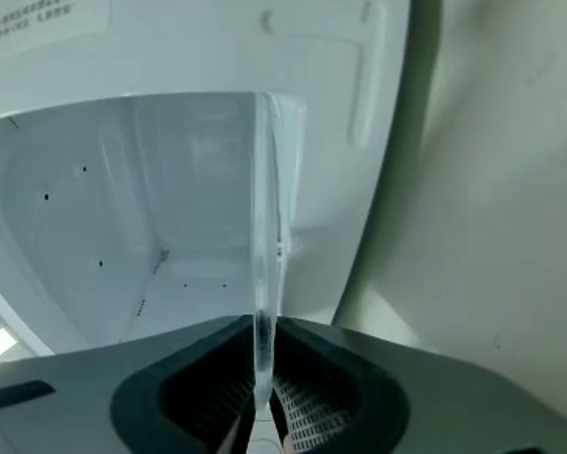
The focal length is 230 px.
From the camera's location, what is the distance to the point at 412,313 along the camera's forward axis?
12.5 cm

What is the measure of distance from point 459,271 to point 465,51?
0.315 ft

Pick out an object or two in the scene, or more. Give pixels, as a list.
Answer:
- warning label [41, 16]

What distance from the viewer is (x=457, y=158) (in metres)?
0.09

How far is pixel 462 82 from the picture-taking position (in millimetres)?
75

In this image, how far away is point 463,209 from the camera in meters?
0.09

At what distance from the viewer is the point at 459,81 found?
0.08 metres

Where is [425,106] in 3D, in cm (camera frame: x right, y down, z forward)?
(7.3, -6.0, 9.9)

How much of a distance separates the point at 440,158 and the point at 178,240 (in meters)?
0.37

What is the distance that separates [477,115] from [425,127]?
31 millimetres

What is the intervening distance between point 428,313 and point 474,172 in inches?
2.98

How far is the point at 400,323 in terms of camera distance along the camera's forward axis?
0.447 feet

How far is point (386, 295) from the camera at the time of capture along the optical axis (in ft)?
0.49

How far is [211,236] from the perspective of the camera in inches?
14.71

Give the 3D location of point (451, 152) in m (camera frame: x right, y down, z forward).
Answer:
(0.077, -0.032, 0.090)
